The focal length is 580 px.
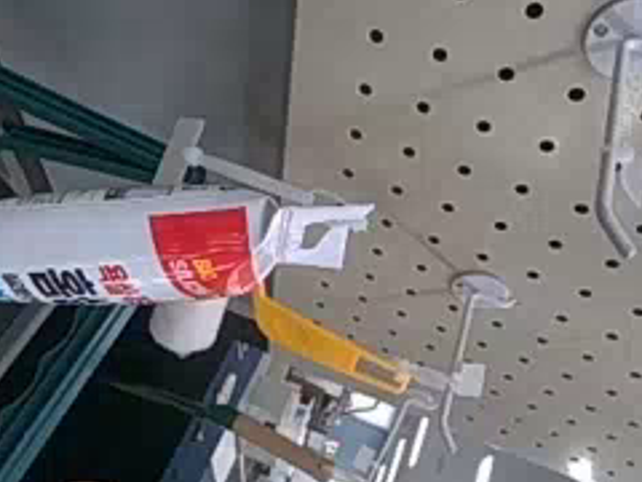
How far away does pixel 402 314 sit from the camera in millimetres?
418

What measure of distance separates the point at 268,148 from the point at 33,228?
0.952 ft

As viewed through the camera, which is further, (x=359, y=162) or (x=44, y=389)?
(x=359, y=162)

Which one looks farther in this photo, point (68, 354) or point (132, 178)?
point (132, 178)

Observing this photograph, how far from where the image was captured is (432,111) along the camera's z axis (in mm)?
281

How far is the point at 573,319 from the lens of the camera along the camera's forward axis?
1.162 ft

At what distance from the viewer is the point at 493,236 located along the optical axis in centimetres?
32.8

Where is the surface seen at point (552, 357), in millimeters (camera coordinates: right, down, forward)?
(149, 76, 390)

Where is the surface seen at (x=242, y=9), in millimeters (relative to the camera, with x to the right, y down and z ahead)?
(-44, -127, 318)

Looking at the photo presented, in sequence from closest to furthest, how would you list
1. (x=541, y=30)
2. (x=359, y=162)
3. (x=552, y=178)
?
(x=541, y=30) → (x=552, y=178) → (x=359, y=162)

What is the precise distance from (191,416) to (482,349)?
1.216 metres

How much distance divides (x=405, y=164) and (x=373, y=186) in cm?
2.7

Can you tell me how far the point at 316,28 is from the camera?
0.270 m

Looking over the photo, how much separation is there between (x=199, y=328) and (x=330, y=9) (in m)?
0.190

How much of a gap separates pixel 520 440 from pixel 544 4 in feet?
1.238

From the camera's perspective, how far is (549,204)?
0.977 feet

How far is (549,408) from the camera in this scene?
1.440 ft

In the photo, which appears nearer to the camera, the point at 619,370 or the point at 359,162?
the point at 359,162

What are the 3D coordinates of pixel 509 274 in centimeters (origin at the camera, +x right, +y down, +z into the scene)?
(10.7, 2.0, 34.5)

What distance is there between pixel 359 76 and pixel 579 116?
0.317ft

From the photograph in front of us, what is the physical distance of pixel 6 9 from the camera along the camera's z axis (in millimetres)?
380

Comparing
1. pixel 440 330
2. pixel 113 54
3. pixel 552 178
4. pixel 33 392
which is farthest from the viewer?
pixel 440 330

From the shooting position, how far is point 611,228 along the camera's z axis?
17.0 centimetres
